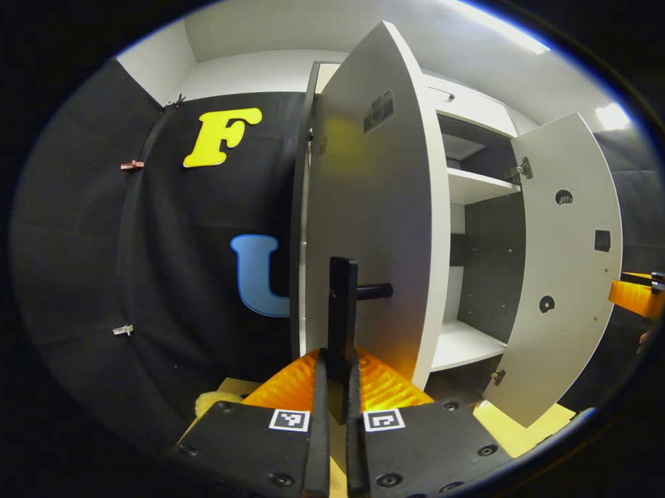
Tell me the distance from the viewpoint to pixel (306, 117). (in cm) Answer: About 32.8 centimetres.
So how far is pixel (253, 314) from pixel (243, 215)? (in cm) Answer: About 38.4 centimetres.
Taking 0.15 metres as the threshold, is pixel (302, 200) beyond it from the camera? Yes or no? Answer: Yes.
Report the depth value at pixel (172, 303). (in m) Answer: About 0.653 metres.
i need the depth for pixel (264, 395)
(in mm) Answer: About 78 millimetres.
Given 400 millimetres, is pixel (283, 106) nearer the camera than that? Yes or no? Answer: No.
